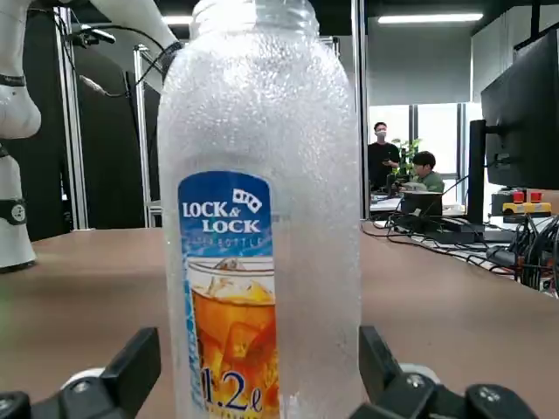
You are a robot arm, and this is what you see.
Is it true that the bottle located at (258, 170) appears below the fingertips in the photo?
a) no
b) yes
a)

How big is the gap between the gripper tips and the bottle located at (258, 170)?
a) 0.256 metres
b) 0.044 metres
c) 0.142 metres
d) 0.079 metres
d)

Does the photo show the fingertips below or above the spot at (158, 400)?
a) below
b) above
b)

